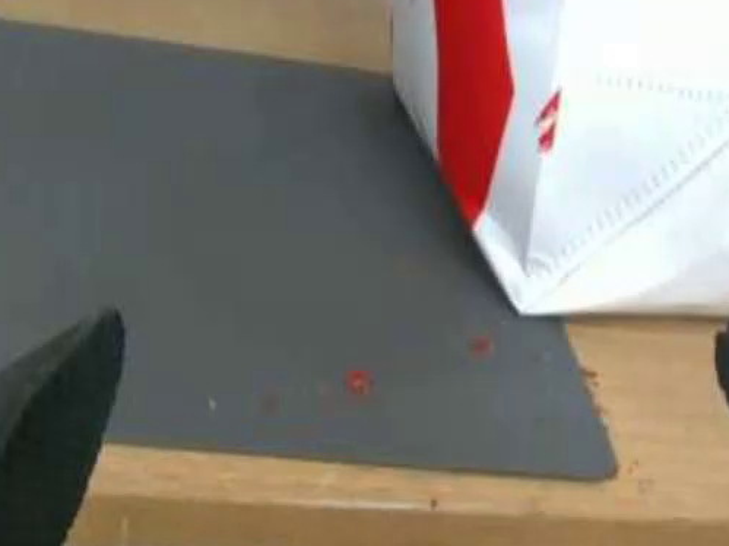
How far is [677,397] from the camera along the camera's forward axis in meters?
0.293

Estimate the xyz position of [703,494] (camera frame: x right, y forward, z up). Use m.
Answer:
(0.122, 0.249, -0.060)

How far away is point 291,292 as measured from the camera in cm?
31.6

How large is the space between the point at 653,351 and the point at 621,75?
94mm

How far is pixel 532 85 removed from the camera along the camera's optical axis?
30.7 centimetres

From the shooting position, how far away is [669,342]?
12.80 inches

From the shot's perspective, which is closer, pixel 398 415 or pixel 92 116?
pixel 398 415

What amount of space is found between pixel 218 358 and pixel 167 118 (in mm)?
209

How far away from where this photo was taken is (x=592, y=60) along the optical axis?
29.9 centimetres

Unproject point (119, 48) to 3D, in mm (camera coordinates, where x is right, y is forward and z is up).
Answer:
(-185, 538, 126)

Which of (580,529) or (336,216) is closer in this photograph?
(580,529)

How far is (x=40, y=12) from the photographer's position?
1.891 ft

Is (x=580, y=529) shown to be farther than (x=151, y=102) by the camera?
No

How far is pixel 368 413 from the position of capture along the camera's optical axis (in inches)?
10.18

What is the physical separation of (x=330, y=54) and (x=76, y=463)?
519mm

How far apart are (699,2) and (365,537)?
21.6cm

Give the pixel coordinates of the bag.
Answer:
(681, 29)

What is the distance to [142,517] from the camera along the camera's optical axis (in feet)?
0.709
